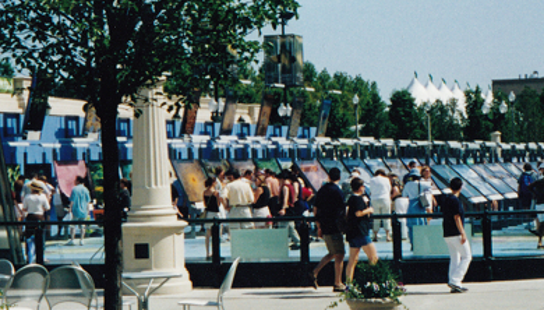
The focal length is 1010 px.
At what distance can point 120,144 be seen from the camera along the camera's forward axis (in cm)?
3281

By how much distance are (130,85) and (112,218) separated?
0.95 m

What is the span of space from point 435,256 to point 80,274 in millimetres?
7840

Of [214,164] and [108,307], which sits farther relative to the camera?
[214,164]

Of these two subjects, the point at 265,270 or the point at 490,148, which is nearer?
the point at 265,270

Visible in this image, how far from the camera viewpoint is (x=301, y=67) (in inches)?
1588

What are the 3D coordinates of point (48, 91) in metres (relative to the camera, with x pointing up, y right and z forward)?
(0.47, -1.65, 7.48)

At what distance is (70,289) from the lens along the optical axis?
1071cm

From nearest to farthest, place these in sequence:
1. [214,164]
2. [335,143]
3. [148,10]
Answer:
[148,10]
[214,164]
[335,143]

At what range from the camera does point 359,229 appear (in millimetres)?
15313

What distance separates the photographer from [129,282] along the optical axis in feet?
45.8

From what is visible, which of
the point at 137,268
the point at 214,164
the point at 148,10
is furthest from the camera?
the point at 214,164

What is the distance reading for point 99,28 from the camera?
22.8ft

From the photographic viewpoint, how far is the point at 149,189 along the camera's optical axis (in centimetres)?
1603

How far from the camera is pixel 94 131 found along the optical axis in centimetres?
3634

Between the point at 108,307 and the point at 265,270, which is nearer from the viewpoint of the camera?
the point at 108,307

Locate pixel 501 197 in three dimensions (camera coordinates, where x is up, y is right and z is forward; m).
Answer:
(-1.16, 6.23, 27.38)

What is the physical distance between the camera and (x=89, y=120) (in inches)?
1413

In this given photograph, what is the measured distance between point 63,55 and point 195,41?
3.10ft

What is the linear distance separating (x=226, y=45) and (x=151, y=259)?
29.0 feet

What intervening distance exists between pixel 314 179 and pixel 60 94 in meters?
25.9

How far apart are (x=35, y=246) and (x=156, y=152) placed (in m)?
3.15

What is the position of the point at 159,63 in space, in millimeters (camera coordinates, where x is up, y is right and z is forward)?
(649, -797, 7198)
